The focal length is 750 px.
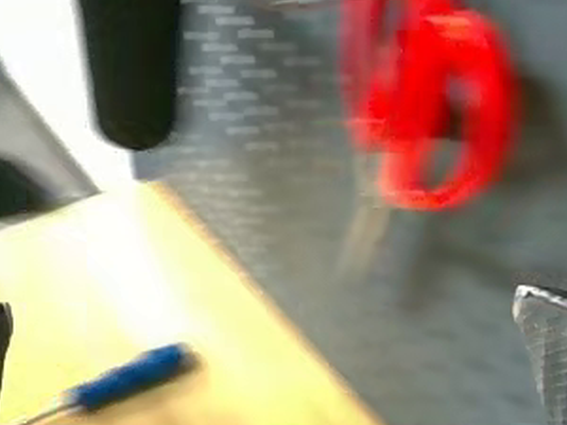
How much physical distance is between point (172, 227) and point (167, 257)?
45mm

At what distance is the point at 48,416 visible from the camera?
1.510ft

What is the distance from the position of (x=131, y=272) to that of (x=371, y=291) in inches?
9.40

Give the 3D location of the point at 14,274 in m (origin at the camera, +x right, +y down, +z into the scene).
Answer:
(-0.221, 0.050, 0.590)

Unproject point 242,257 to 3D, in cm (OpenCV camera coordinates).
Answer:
(-3.2, 3.5, 57.4)

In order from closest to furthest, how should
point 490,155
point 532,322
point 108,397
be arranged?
point 532,322
point 490,155
point 108,397

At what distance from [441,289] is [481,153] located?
0.335 ft

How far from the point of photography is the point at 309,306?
49.7 cm

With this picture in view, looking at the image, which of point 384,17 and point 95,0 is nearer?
point 384,17

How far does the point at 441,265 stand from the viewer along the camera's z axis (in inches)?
13.99

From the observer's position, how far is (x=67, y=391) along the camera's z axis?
1.566ft

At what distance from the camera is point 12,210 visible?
32.4 cm

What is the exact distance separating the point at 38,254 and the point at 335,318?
281 millimetres

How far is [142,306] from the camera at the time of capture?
21.81 inches

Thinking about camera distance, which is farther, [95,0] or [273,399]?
[273,399]

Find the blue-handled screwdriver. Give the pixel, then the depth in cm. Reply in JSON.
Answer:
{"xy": [99, 391], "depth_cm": 46.8}

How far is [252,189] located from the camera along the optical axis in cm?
52.6

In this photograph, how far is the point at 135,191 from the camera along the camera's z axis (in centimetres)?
69.7
